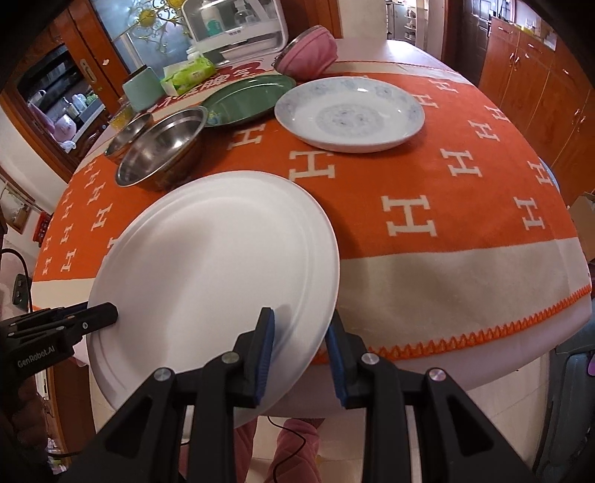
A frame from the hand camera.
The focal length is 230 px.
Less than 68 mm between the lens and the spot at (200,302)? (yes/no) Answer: no
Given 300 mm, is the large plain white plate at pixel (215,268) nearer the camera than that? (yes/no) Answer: yes
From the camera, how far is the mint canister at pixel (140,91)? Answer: 393 mm from the camera.
